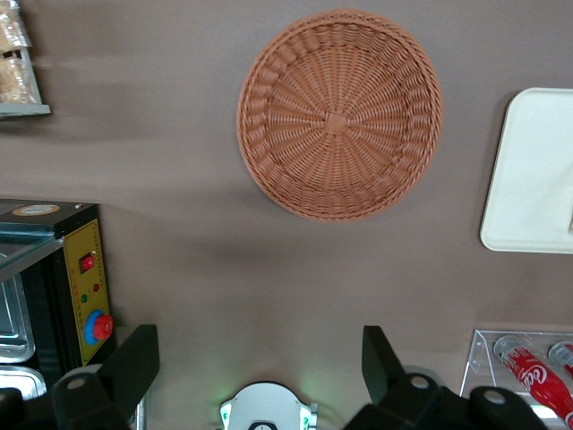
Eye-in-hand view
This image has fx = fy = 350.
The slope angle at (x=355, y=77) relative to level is 3 degrees.
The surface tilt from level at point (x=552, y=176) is 0 degrees.
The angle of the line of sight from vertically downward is 17 degrees.
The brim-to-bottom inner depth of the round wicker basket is 4.9 centimeters.
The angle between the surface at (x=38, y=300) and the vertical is 77 degrees.
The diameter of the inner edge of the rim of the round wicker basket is 27.5 centimeters.
